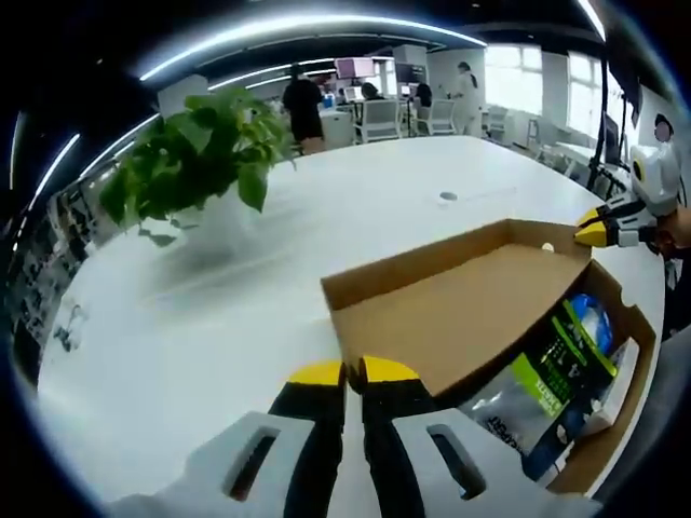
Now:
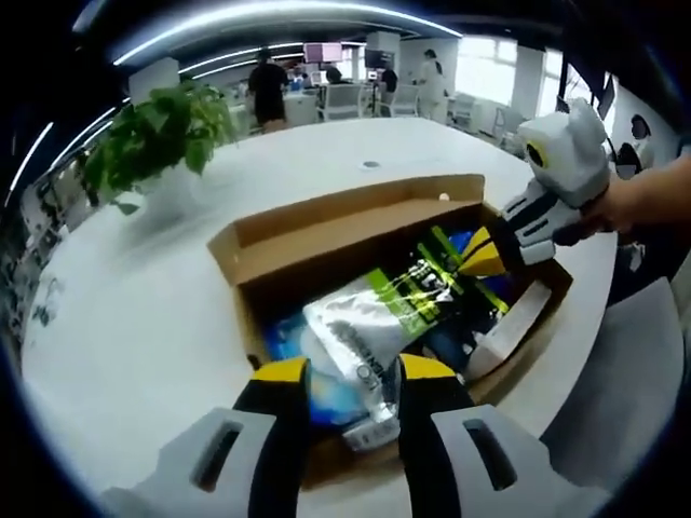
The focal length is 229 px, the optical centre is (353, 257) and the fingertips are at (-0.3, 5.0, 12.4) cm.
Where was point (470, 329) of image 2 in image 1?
[589, 398]
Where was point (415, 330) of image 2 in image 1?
[554, 412]
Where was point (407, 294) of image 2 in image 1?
[547, 376]
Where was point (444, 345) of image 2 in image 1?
[571, 419]
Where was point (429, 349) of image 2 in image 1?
[561, 426]
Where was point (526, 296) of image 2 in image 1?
[626, 357]
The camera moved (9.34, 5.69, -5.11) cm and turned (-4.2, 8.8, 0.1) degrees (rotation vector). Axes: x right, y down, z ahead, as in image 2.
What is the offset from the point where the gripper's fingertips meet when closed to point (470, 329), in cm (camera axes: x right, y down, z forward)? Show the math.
Match in image 1: (589, 398)
Lens distortion: too large to triangulate
Depth ≈ 17.5 cm
Right of the camera ≈ 10.2 cm
Down from the camera ≈ 6.4 cm
From the fingertips = (right, down, depth) − fingertips = (10.2, 6.4, 17.5) − (-0.3, 5.0, 12.4) = (10.5, 1.4, 5.1) cm
Between the fingers? no
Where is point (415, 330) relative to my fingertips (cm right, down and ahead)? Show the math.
Match in image 1: (554, 412)
Lens distortion: too large to triangulate
Depth ≈ 17.7 cm
Right of the camera ≈ 5.0 cm
Down from the camera ≈ 6.1 cm
From the fingertips = (right, down, depth) − fingertips = (5.0, 6.1, 17.7) − (-0.3, 5.0, 12.4) = (5.3, 1.1, 5.3) cm
Between the fingers? no
